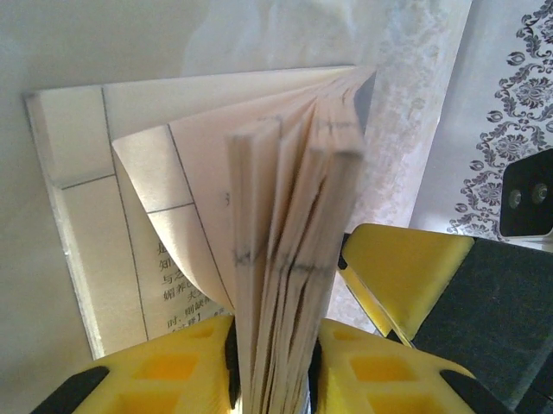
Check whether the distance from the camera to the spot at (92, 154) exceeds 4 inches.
no
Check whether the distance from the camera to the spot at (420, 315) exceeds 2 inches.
yes
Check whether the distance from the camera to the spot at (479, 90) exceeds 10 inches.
yes
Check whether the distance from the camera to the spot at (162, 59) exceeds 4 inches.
no
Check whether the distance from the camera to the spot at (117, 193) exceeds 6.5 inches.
no
